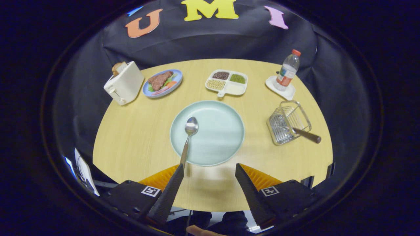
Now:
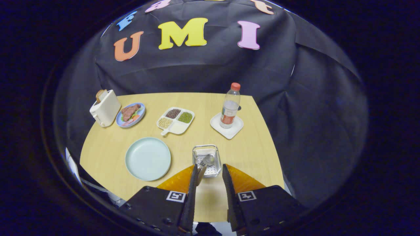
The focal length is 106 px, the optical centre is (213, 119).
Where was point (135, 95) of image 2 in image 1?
[159, 67]
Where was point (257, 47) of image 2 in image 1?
[286, 27]
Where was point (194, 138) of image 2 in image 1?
[255, 100]
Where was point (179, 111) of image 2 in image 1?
[227, 73]
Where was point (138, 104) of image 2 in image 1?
[171, 70]
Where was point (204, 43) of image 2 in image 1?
[236, 17]
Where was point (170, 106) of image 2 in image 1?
[213, 69]
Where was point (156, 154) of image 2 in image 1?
[218, 120]
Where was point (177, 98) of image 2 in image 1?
[216, 63]
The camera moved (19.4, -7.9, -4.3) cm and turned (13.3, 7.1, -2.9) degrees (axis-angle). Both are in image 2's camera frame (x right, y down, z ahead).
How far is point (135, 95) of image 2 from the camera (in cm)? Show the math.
In image 1: (159, 67)
Lens distortion: too large to triangulate
Depth ≈ 66.3 cm
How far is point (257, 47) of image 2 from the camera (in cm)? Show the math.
In image 1: (286, 27)
Lens distortion: too large to triangulate
Depth ≈ 51.0 cm
